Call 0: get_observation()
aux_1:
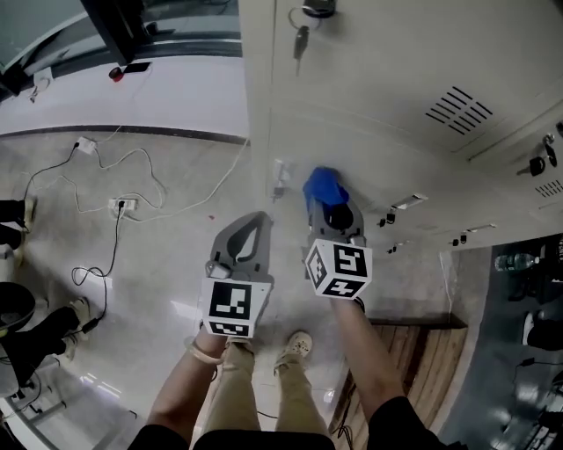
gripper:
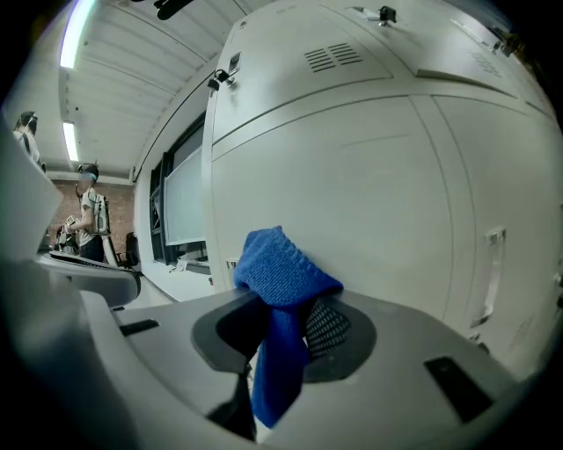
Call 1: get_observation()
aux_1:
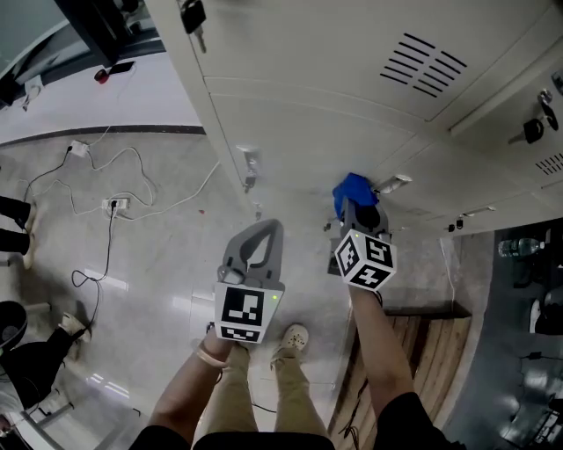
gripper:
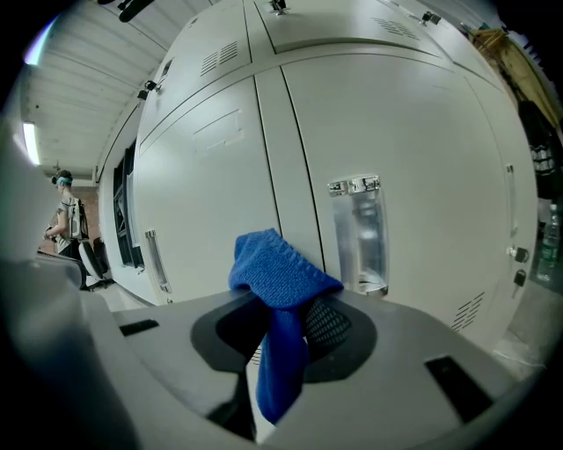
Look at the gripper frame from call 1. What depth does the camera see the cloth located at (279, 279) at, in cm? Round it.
About 8 centimeters.
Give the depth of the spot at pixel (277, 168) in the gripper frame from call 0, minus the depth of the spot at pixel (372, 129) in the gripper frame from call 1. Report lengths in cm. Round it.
5 centimeters.
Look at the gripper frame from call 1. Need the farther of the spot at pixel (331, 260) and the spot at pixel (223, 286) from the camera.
The spot at pixel (223, 286).
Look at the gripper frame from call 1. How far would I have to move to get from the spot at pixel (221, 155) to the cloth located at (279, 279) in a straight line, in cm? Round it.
About 13 centimeters.
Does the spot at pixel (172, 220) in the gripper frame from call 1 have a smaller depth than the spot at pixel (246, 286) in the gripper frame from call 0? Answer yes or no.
No.
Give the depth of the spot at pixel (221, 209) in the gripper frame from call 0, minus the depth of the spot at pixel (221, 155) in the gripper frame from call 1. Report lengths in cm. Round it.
5 centimeters.
